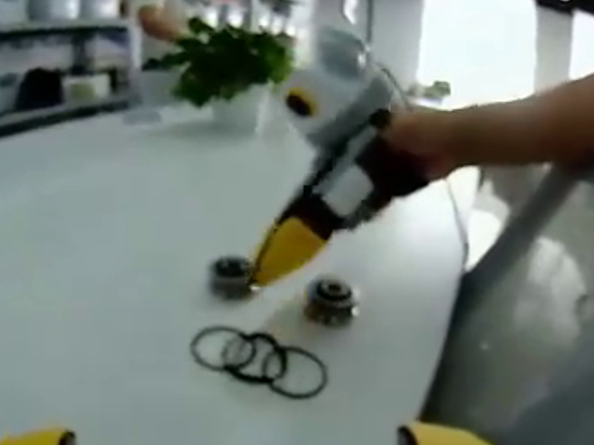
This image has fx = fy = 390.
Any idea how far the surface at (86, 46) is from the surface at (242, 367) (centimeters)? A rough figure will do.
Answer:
roughly 307 centimeters
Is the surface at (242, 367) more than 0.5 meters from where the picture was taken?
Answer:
no
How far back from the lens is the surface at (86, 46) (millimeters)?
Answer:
roughly 2437 millimeters
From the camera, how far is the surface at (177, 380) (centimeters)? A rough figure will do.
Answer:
roughly 22 centimeters
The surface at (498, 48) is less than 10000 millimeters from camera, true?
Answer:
yes
